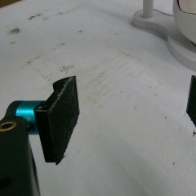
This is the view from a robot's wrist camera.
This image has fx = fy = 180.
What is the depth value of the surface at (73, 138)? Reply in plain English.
From the look of it, the surface at (73, 138) is 19.7 cm from the camera.

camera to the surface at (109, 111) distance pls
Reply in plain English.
From the look of it, the surface at (109, 111) is 21.2 cm from the camera.

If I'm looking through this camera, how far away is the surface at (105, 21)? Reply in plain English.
In this image, the depth of the surface at (105, 21) is roughly 37.3 cm.

